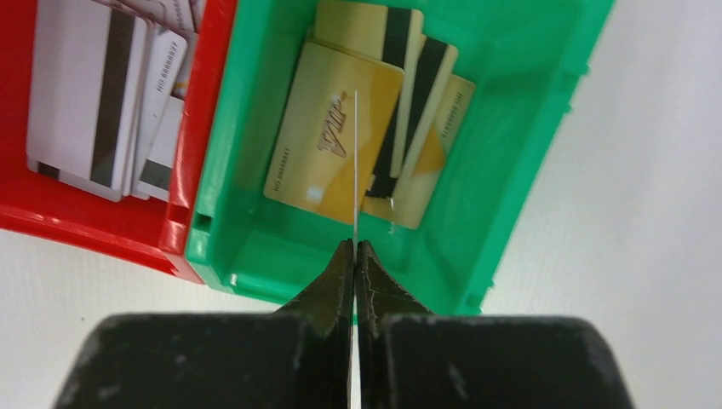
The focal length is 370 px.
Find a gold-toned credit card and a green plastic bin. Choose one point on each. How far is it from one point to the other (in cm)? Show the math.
Gold-toned credit card: at (309, 181), depth ≈ 20.2 cm
Green plastic bin: at (261, 243), depth ≈ 20.3 cm
Gap across the image ≈ 4.3 cm
Depth gap = 20.3 - 20.2 = 0.1 cm
Total distance = √(gap across the image² + depth gap²) = √(4.3² + 0.1²) = 4.3 cm
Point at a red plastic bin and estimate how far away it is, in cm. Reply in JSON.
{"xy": [48, 210], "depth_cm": 17.7}
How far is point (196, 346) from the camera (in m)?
0.032
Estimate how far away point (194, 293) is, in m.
0.234
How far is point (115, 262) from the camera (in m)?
0.228
